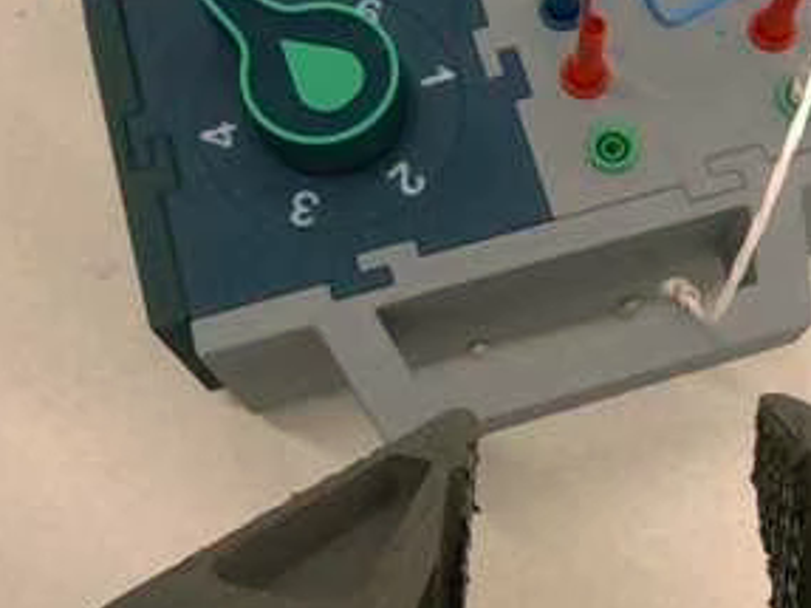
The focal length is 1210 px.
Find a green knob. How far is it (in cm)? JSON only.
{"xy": [320, 52], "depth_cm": 31.8}
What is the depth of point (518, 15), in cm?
34.8
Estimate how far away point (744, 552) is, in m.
0.38
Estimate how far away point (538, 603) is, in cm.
37.4
